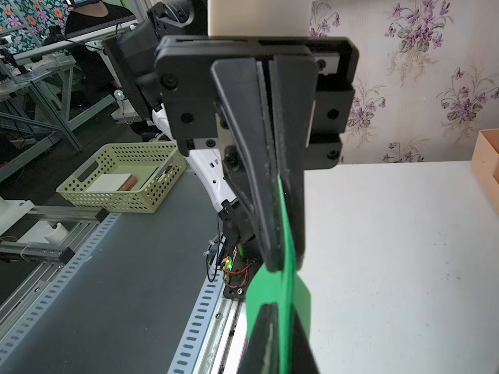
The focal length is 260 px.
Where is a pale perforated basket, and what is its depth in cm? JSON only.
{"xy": [139, 195], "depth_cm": 66.4}
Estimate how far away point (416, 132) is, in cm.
66.6
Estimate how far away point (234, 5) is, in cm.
12.2
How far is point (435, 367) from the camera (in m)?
0.350
